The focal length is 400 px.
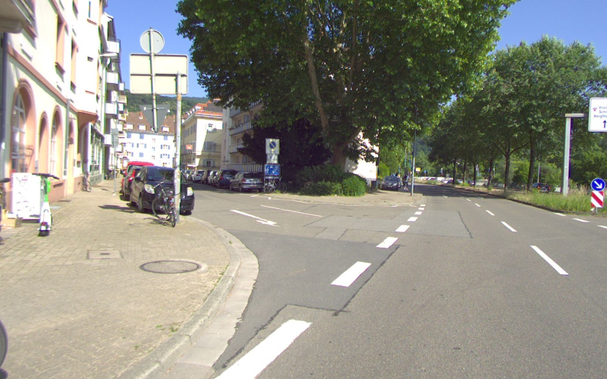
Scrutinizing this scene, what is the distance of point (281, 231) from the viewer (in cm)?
1028

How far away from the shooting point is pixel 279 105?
27.7m

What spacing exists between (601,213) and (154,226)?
1942 cm

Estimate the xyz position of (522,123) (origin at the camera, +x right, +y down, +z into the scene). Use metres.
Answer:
(16.65, -4.86, 30.79)

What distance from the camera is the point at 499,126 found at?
3490 centimetres

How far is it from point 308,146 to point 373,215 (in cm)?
1691

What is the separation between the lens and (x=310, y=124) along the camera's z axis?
110 feet

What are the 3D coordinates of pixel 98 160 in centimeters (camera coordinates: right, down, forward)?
(-1674, -229, 3264)

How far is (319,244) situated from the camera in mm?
8412

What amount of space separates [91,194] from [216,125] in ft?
194

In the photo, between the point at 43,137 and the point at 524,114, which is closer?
the point at 43,137

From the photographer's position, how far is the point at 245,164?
54986 millimetres

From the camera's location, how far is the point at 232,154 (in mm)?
64633

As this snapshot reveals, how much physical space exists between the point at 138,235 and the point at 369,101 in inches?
737

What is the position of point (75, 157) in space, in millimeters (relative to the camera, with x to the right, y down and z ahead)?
(-11272, -1528, 19735)

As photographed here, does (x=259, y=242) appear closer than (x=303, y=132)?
Yes

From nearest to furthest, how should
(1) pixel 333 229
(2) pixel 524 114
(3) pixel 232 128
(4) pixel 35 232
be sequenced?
(4) pixel 35 232
(1) pixel 333 229
(2) pixel 524 114
(3) pixel 232 128

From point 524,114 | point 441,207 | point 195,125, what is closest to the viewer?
point 441,207

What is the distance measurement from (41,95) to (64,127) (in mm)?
4356

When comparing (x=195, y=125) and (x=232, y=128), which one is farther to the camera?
(x=195, y=125)

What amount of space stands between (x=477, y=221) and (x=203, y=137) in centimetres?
6785

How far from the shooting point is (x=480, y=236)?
10343 millimetres

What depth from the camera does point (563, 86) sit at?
1184 inches
